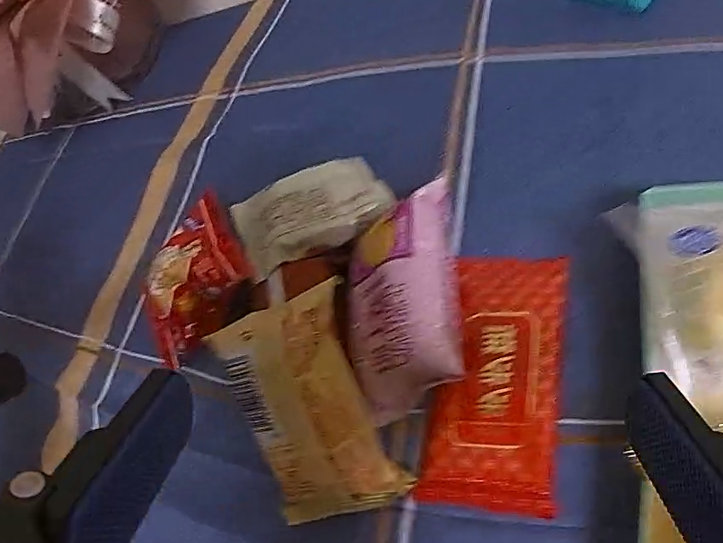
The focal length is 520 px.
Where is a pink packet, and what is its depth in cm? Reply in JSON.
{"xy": [404, 301], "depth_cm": 20.2}
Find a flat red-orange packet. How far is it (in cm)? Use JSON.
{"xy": [502, 387], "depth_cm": 20.3}
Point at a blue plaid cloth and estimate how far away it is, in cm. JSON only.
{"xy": [607, 95], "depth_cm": 28.1}
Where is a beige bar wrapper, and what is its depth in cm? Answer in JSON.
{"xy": [310, 422], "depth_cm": 18.0}
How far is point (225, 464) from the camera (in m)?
0.226
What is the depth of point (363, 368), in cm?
20.8
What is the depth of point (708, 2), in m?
0.302
